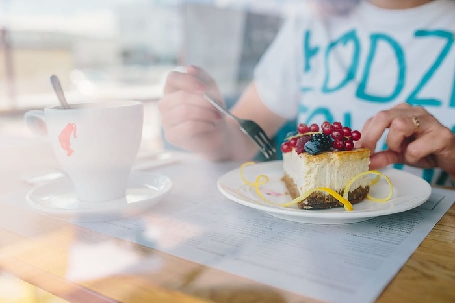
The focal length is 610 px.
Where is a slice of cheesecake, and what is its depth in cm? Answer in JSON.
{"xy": [326, 176], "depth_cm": 60.5}
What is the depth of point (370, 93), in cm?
99.2
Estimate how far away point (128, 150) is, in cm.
59.4
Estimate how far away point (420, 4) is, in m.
0.982
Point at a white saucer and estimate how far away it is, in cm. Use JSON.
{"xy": [98, 211], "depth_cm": 55.3}
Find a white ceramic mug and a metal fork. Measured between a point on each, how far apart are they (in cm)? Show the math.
White ceramic mug: pixel (93, 143), depth ≈ 56.6 cm
Metal fork: pixel (249, 130), depth ≈ 75.8 cm
Difference in the image plane ≈ 15.3 cm
Depth difference = 75.8 − 56.6 = 19.2 cm
Distance = √(difference in the image plane² + depth difference²) = √(15.3² + 19.2²) = 24.6 cm
